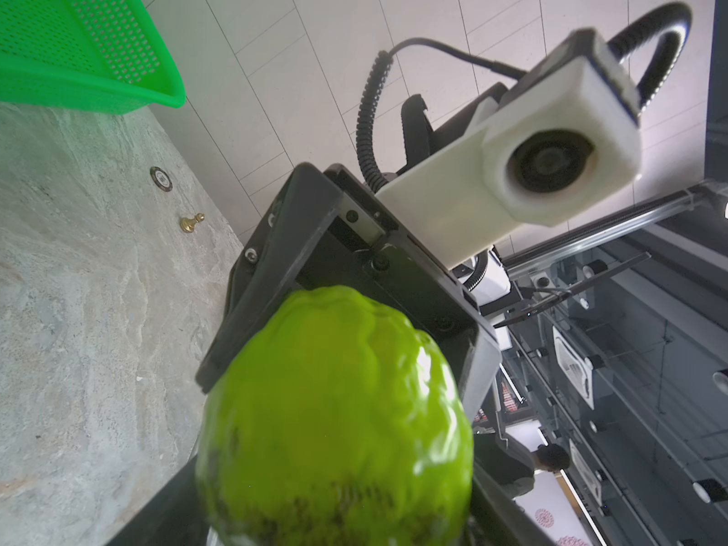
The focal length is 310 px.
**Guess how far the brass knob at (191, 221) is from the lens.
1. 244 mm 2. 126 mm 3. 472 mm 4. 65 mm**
3

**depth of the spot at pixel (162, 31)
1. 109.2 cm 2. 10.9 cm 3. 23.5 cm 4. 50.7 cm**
4

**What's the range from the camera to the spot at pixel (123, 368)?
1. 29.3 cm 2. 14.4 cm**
1

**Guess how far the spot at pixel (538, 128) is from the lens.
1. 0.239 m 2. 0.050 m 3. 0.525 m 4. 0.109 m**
4

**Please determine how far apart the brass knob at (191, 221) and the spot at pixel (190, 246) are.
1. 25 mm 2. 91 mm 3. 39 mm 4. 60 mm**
3

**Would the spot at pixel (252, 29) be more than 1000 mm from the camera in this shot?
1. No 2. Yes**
1

